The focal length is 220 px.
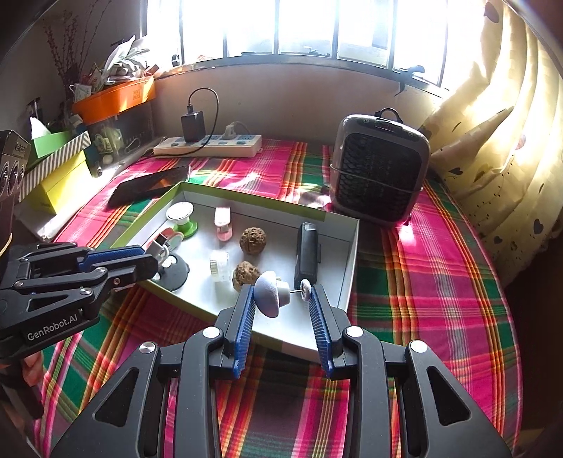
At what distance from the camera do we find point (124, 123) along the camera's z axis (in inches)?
16.49

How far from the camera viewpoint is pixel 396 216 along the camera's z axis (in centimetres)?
24.2

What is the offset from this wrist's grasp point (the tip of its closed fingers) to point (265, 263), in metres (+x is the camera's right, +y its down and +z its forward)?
(-0.016, -0.008, 0.094)

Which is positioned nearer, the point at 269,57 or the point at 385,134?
the point at 385,134

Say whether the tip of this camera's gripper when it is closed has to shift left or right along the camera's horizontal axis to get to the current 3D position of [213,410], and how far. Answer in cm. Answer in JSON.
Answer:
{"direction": "left", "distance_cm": 2.1}

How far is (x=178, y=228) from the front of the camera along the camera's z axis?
242mm

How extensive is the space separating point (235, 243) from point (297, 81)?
1.404 ft

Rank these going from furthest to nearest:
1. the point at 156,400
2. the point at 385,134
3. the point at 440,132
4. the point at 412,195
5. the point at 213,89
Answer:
the point at 213,89 → the point at 440,132 → the point at 412,195 → the point at 385,134 → the point at 156,400

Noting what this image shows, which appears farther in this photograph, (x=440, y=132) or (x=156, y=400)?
(x=440, y=132)

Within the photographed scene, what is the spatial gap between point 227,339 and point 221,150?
1.342 feet

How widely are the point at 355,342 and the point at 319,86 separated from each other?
1.731 ft

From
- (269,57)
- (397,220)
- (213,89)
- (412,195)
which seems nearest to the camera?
(412,195)

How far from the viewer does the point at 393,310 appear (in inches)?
7.25

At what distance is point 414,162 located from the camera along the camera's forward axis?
19.7 cm

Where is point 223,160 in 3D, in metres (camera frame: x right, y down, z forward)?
(-0.112, -0.151, 0.402)

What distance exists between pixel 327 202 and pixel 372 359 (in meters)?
0.262

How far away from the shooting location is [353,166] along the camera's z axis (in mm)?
234

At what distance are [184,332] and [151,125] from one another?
64.4 centimetres

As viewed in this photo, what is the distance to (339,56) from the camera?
0.366 m

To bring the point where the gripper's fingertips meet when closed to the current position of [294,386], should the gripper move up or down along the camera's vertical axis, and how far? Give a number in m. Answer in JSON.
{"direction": "down", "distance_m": 0.079}

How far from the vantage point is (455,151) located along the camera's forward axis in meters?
0.328

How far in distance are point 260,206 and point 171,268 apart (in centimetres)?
12.4

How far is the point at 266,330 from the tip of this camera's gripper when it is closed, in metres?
0.062

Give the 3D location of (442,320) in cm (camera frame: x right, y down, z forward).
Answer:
(17.3, 9.0, 16.9)

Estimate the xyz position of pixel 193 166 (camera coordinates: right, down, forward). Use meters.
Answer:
(-0.173, -0.140, 0.395)

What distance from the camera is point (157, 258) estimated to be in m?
0.145

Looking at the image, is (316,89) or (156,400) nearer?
(156,400)
